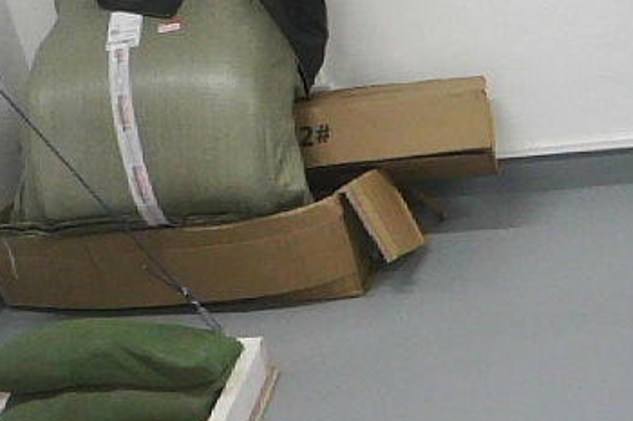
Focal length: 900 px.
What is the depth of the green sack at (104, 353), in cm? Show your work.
True span ~ 13.4 cm
Endpoints: (103, 318), (105, 386)
Span in pixels = sqrt((105 - 103)**2 + (386 - 318)**2) = 68 px
Distance = focal length * true span / span in pixels = 900 * 13.4 / 68 = 177.4 cm
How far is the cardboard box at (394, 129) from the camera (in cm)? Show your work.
True span ~ 24.4 cm
Endpoints: (390, 86), (400, 181)
Span in pixels = sqrt((400 - 390)**2 + (181 - 86)**2) = 96 px
Distance = focal length * true span / span in pixels = 900 * 24.4 / 96 = 228.8 cm
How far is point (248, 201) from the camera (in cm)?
193.1
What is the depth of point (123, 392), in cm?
164.7
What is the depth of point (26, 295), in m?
2.176
